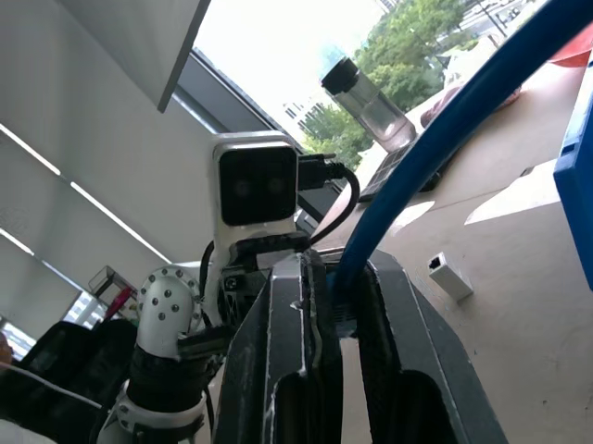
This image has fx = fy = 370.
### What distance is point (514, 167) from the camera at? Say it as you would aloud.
Thirty-eight centimetres.

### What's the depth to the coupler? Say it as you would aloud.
Thirty centimetres.

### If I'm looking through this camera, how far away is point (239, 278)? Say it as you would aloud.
Twenty centimetres.

